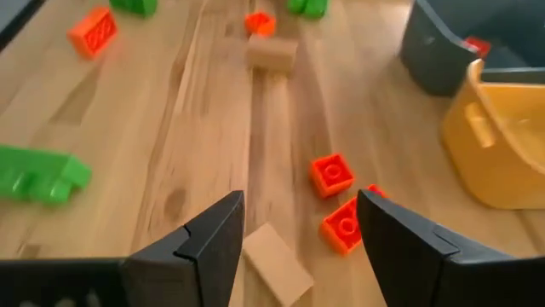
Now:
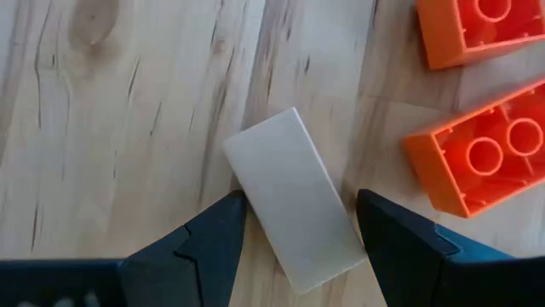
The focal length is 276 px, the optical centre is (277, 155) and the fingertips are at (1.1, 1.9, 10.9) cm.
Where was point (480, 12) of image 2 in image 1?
[328, 174]
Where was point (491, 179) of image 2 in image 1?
[352, 235]
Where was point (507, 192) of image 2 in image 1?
[358, 238]
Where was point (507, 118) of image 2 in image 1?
[351, 209]
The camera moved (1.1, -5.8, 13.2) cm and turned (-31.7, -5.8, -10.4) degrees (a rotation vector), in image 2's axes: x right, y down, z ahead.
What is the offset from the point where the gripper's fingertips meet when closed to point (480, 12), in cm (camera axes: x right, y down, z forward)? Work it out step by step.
Same point in image 1: (328, 174)
Lens distortion: small
Without the rotation = (328, 174) rotated by (31.7, 5.8, 10.4) degrees = (377, 23)
Parallax in x = 377 - 480 = -103 px
Pixels from centre = 377 - 277 = 100 px
Depth = (focal length · move right - pixels from centre · move ahead) / parallax = (276 · 1.1 - 100 · 13.2) / (-103) = (303.6 - 1320) / (-103) = -1016.4 / (-103) = 9.9 cm
Right of the camera = (x - centre x) · depth / focal length = (480 - 277) · 9.9 / 276 = 7.3 cm
Down from the camera = (y - centre y) · depth / focal length = (12 - 155) · 9.9 / 276 = -5.1 cm
From the fingertips = (right, down, depth) - fingertips = (7.3, -5.1, 9.9) - (1.1, 1.9, 10.9) = (6.2, -7.0, -1.0) cm
Would the fingertips close on that exact spot? no
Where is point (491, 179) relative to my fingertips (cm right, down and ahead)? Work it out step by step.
Same point in image 1: (352, 235)
Lens distortion: small
Without the rotation = (352, 235) rotated by (31.7, 5.8, 10.4) degrees = (380, 94)
Parallax in x = 380 - 491 = -111 px
Pixels from centre = 380 - 277 = 103 px
Depth = (focal length · move right - pixels from centre · move ahead) / parallax = (276 · 1.1 - 103 · 13.2) / (-111) = (303.6 - 1359.6) / (-111) = -1056 / (-111) = 9.5 cm
Right of the camera = (x - centre x) · depth / focal length = (491 - 277) · 9.5 / 276 = 7.4 cm
Down from the camera = (y - centre y) · depth / focal length = (179 - 155) · 9.5 / 276 = 0.8 cm
From the fingertips = (right, down, depth) - fingertips = (7.4, 0.8, 9.5) - (1.1, 1.9, 10.9) = (6.3, -1.1, -1.4) cm
Would the fingertips close on that exact spot? no
